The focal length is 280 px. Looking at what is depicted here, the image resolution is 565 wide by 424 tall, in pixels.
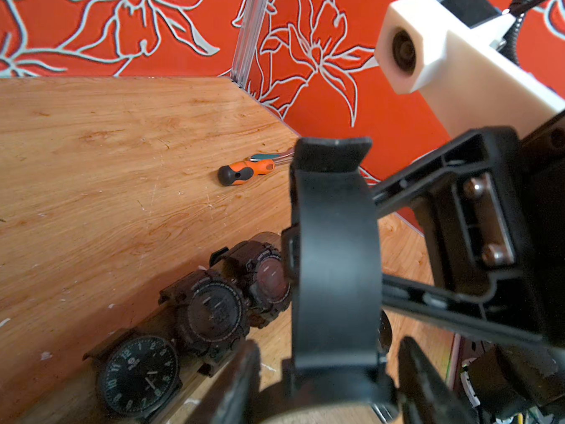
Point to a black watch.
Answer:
(334, 254)

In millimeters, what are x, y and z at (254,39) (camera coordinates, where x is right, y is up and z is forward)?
(-73, 446, 764)

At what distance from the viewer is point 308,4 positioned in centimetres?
65.0

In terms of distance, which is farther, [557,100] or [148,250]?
[148,250]

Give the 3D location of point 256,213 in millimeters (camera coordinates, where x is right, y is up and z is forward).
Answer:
(-33, 0, 409)

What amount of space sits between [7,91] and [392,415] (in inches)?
26.08

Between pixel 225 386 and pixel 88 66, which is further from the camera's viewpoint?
pixel 88 66

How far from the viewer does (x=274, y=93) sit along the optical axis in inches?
31.17

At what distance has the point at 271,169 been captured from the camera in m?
0.47

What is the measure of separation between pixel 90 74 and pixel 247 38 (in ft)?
1.24

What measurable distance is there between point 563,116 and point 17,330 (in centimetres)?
39.9

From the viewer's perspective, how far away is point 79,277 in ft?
1.05

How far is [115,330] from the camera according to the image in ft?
0.96

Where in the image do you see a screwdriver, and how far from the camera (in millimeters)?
(246, 171), 441 millimeters

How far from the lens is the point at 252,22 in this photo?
0.74 metres

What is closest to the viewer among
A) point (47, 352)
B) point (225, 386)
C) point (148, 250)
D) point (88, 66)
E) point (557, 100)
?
point (225, 386)

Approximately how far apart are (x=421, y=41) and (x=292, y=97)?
670 millimetres

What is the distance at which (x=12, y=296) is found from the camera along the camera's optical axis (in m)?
0.30

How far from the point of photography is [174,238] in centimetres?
36.5
